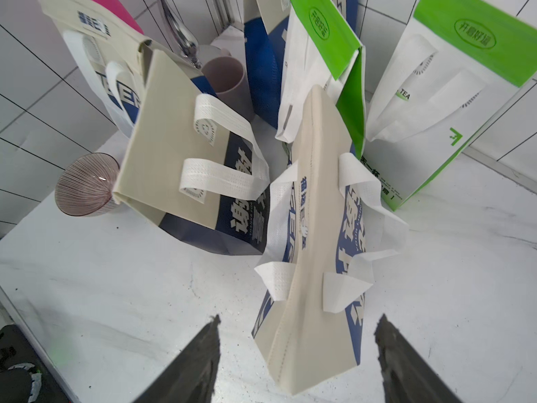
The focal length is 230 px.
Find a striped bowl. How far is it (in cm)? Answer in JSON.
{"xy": [87, 184], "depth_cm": 43.3}
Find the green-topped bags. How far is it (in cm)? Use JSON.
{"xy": [441, 89], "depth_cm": 23.0}
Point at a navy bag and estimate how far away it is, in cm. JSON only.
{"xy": [179, 142], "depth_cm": 19.6}
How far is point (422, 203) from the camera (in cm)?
42.0
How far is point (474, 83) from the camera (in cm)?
21.1
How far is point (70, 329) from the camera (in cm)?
38.1
